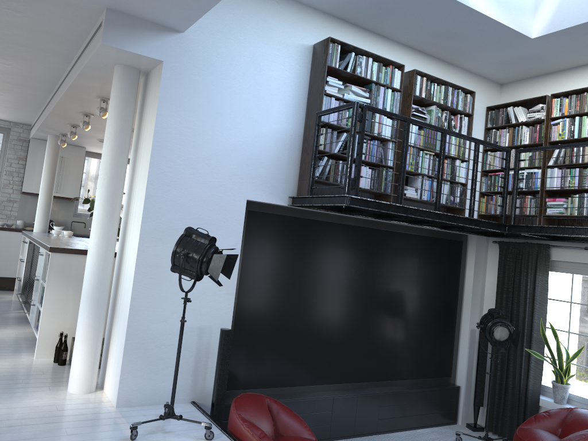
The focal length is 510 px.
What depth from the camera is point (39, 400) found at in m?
4.24

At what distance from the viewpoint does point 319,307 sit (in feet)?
18.0

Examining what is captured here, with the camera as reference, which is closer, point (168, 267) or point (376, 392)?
point (168, 267)

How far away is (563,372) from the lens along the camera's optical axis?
5.68m

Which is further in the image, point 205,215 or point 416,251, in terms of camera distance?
point 416,251

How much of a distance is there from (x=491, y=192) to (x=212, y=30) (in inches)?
159

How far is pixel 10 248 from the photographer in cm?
972

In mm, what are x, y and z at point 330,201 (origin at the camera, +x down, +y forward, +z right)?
(11, 4586, 329)

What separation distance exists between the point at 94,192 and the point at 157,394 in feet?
25.2

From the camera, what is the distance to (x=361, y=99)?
530 cm

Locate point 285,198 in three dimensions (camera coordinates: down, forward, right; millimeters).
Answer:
(-11, 5144, -90)

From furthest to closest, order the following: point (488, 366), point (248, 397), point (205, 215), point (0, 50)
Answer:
point (488, 366) → point (0, 50) → point (205, 215) → point (248, 397)

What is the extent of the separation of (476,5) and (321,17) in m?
1.55

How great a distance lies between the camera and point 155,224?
175 inches

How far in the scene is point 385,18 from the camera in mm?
5402

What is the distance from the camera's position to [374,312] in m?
5.90

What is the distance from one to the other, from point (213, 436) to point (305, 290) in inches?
75.6

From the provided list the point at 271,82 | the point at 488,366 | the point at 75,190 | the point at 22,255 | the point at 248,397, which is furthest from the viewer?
the point at 75,190

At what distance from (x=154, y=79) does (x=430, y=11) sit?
2.82 metres

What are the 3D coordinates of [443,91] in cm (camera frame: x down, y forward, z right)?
(-128, 600, 176)

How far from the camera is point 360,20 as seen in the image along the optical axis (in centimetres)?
552

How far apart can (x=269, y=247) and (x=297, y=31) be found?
223 centimetres

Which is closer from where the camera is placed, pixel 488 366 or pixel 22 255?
pixel 488 366
